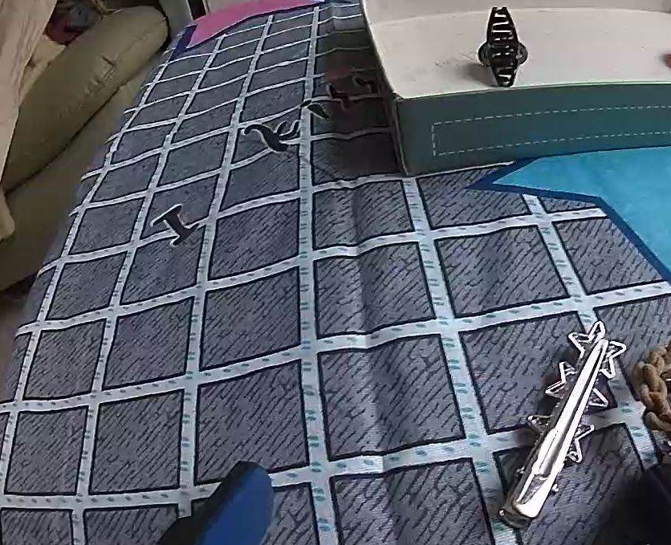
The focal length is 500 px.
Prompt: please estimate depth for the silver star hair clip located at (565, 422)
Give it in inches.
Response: 4.3 inches

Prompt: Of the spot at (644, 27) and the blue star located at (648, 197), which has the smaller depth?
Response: The blue star located at (648, 197)

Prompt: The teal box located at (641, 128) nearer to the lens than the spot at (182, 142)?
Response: Yes

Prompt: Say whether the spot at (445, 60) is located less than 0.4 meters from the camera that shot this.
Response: Yes

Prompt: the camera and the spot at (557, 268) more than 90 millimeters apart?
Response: Yes

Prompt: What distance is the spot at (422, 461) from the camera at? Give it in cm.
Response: 11.9 centimeters

